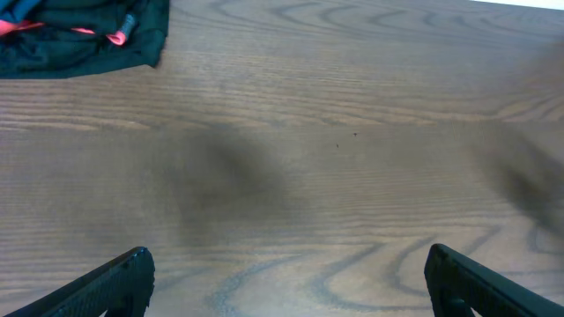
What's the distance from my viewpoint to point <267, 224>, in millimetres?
349
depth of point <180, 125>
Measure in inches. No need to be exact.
15
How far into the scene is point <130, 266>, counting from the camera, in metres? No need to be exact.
0.08
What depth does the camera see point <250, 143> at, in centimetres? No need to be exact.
39
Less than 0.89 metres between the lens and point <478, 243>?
yes
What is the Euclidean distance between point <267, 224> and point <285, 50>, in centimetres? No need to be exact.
30
